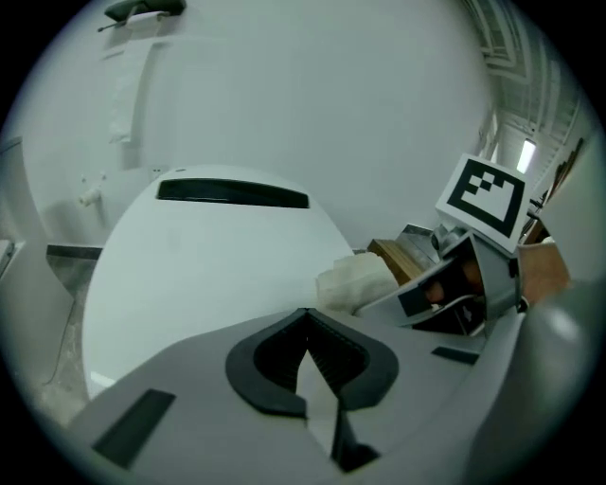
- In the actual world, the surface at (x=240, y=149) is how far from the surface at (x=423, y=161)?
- 107.5 cm
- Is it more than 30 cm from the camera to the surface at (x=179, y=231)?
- No.
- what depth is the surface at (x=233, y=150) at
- Depth: 40.7 cm.
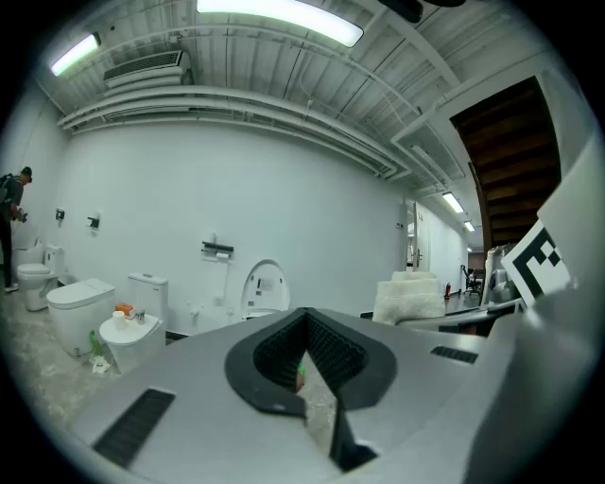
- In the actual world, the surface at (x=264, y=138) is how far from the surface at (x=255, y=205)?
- 90.2 cm
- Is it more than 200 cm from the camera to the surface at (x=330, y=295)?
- No.
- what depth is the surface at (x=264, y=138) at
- Depth: 149.8 cm.
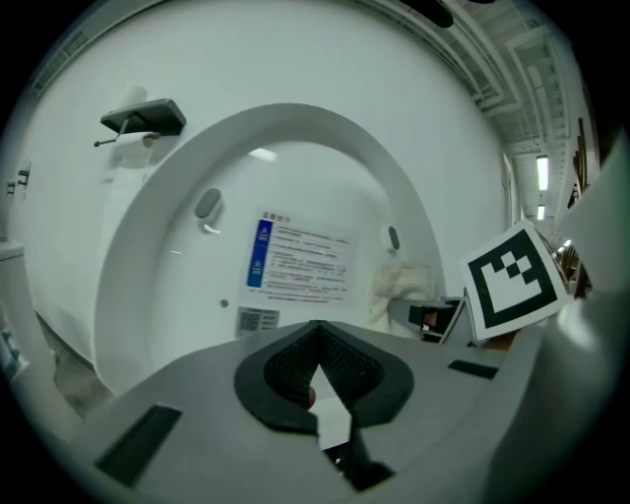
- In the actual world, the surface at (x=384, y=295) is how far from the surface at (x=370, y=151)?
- 23.8 cm
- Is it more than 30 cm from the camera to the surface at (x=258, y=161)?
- No.
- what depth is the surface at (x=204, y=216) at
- Depth: 13.0 cm.
